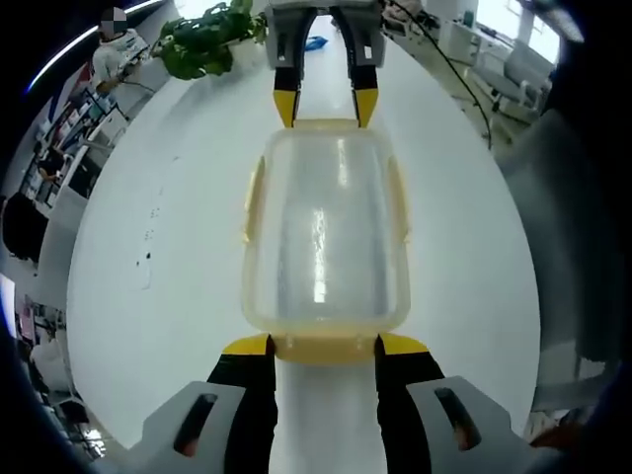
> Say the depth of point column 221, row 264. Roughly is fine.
Somewhere near 23 centimetres.
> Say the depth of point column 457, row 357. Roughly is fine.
Somewhere near 16 centimetres.
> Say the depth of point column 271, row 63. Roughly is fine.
Somewhere near 13 centimetres.
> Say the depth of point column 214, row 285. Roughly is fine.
Somewhere near 22 centimetres.
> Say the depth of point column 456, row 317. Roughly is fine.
Somewhere near 18 centimetres.
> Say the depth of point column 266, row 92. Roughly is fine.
Somewhere near 38 centimetres.
